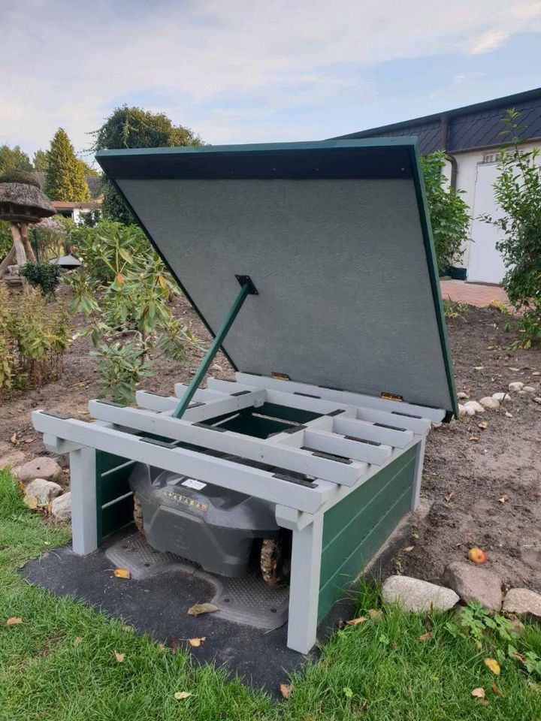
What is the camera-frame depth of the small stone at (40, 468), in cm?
311.5
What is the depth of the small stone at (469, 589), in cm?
208.4
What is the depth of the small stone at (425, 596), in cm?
202.3
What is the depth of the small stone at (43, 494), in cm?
286.3
